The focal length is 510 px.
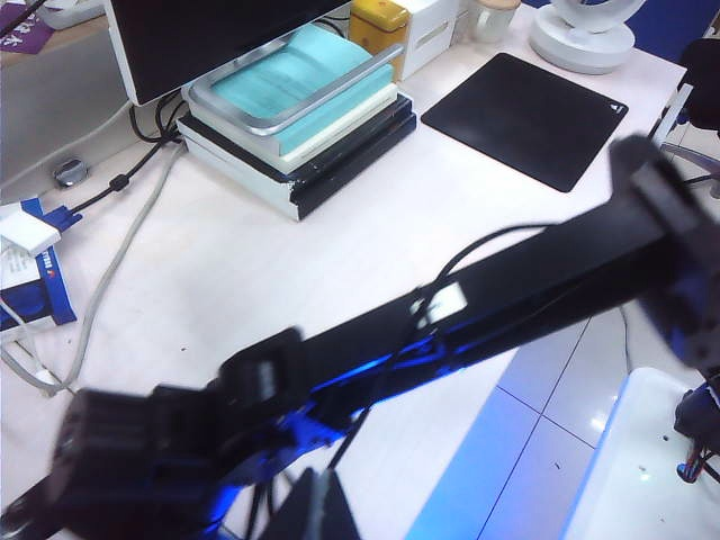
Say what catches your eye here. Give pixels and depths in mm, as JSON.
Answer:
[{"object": "yellow box", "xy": [377, 23], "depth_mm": 801}, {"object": "pale tiled floor", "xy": [540, 415], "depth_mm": 1392}]

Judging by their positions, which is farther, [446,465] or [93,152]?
[93,152]

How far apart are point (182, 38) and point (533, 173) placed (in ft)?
1.749

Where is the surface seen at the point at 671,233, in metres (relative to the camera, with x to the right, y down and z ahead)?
(0.139, -0.018, 0.236)

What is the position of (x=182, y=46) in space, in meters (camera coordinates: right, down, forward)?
(-0.188, -0.226, 0.516)

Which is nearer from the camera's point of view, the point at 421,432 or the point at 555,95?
the point at 421,432

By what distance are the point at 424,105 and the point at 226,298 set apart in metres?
0.507

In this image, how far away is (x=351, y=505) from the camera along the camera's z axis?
1.535ft

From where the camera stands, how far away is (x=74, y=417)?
0.919 ft

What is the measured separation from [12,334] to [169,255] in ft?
0.582

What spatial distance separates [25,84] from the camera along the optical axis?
1.895 ft

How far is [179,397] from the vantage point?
298mm

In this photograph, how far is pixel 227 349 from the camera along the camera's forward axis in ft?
1.814

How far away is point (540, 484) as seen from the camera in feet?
4.188

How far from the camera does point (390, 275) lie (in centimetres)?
64.2

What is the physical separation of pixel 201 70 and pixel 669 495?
641mm

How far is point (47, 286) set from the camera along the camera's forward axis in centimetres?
55.4

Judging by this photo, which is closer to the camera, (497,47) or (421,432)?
(421,432)
